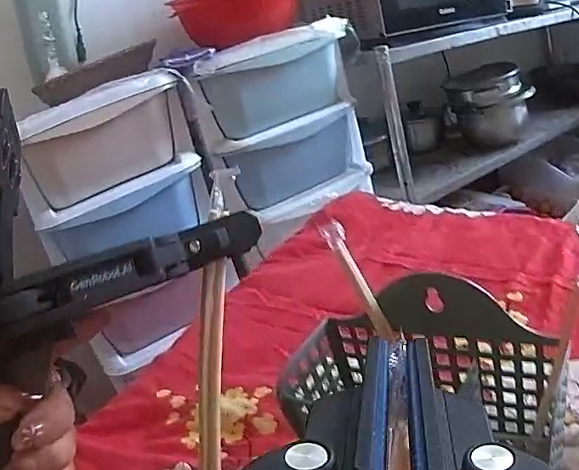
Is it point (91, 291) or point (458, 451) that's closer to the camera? I'd say point (458, 451).
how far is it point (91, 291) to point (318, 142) I'd say 946 mm.
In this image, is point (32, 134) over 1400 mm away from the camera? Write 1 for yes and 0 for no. 0
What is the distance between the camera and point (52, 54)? It's 1028 mm away.
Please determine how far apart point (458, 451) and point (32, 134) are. Roughly 910 mm.
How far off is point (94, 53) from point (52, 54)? roughly 128 mm
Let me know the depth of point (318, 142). Point (318, 142) sits about 1094 mm away.
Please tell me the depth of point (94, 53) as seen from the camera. Roughly 1133 mm from the viewpoint.
